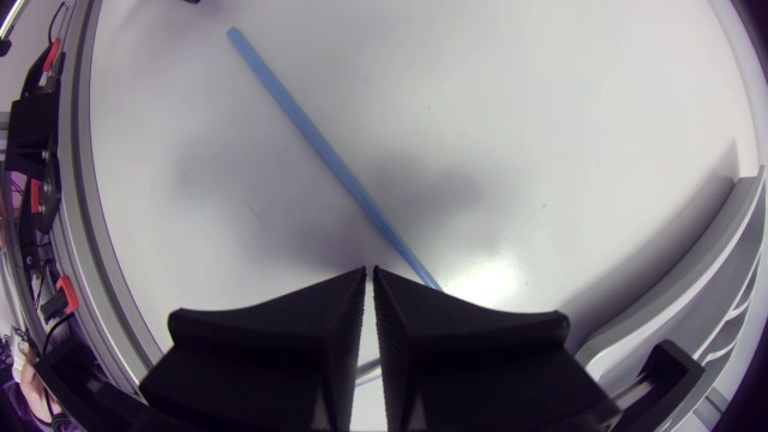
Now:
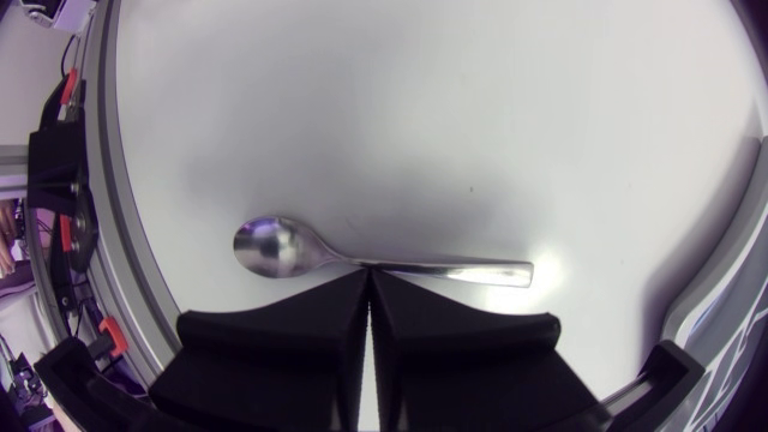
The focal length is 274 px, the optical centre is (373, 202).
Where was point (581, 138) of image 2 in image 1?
[487, 150]
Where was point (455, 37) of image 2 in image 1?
[368, 42]
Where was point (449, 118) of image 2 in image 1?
[345, 120]
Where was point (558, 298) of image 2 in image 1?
hidden
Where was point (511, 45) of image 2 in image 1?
[426, 51]
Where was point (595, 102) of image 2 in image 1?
[514, 114]
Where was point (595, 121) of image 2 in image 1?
[509, 134]
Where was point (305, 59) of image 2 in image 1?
[235, 56]
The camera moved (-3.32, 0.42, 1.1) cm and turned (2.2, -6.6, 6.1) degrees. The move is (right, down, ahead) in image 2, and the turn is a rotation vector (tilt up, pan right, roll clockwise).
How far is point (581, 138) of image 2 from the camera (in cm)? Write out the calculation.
Match in image 1: (487, 150)
Lens distortion: too large to triangulate
Estimated depth ≈ 9.3 cm
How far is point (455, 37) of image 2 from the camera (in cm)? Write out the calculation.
Match in image 1: (368, 42)
Lens distortion: too large to triangulate
Estimated depth ≈ 10.1 cm
